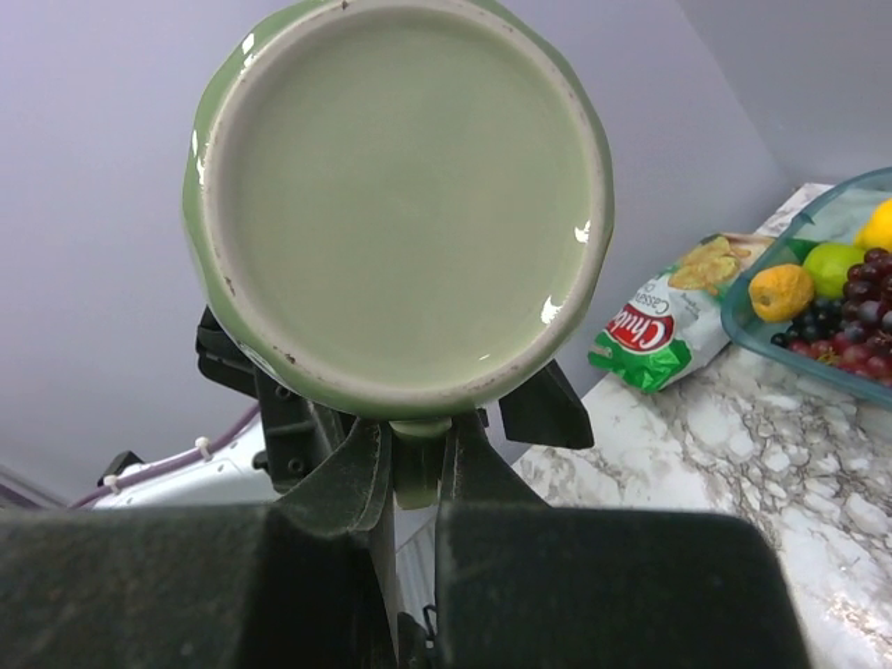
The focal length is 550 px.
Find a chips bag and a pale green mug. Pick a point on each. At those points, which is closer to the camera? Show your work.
Chips bag: at (666, 333), depth ≈ 64.8 cm
Pale green mug: at (397, 191), depth ≈ 9.5 cm
Compare the depths: 9.5 < 64.8
Closer to the camera: pale green mug
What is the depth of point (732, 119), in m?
0.758
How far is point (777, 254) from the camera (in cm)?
61.2
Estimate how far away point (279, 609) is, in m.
0.045
